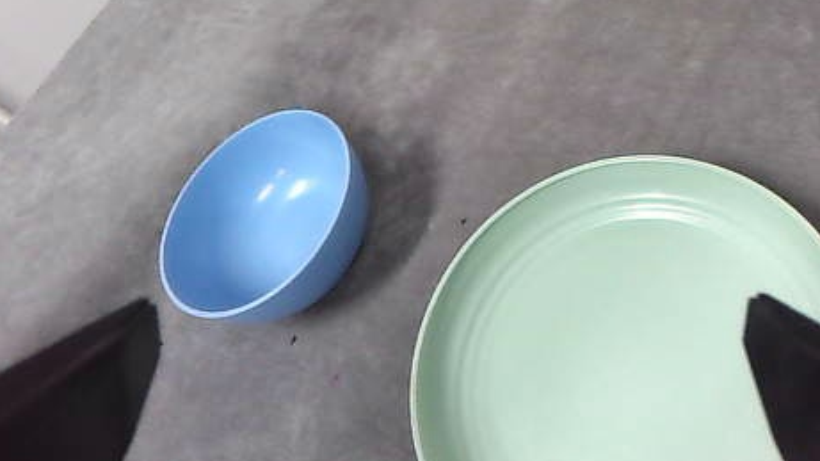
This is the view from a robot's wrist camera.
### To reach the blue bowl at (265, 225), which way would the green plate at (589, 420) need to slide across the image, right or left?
left

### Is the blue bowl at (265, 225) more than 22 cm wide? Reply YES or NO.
NO

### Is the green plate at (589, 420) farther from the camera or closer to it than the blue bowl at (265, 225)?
closer

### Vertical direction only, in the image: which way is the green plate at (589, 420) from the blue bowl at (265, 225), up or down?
down

